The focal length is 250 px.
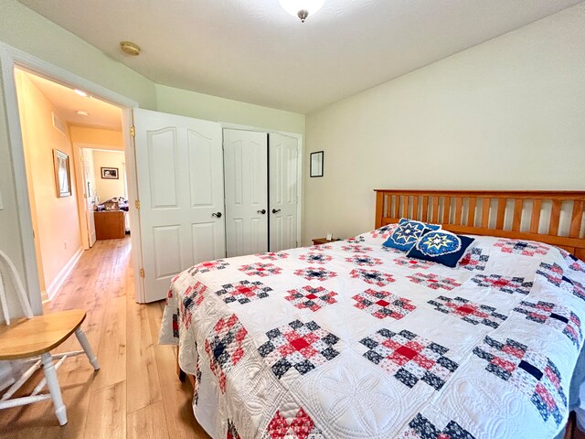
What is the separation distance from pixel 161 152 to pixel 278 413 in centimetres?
262

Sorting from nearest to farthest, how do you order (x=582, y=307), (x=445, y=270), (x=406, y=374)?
(x=406, y=374) → (x=582, y=307) → (x=445, y=270)

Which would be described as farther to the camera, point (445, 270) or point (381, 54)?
point (381, 54)

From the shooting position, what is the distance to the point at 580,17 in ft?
5.13

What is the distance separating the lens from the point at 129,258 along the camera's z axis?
4.23m

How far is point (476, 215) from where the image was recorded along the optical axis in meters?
2.12

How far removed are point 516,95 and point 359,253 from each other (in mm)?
1638

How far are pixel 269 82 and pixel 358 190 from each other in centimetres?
161

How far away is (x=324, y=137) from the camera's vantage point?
355 centimetres

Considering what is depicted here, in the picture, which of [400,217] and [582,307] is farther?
[400,217]

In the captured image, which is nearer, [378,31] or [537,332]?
[537,332]

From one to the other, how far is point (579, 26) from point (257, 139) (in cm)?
291

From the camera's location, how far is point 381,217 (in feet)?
9.01

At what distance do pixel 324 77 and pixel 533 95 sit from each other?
171 centimetres

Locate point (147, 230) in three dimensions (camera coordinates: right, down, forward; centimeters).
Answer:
(-149, 11, 256)

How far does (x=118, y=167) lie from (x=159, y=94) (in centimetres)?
554

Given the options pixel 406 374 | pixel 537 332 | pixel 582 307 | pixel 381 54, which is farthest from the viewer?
pixel 381 54

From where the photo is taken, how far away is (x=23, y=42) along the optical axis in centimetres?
155

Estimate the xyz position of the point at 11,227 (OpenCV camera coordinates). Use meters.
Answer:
(-1.70, 0.05, 1.51)

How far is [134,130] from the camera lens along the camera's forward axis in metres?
2.41

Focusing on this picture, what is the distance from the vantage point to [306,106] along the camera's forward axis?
351 centimetres

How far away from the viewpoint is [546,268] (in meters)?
1.41

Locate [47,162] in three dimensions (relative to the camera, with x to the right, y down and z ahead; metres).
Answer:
(-2.95, -0.69, 3.00)
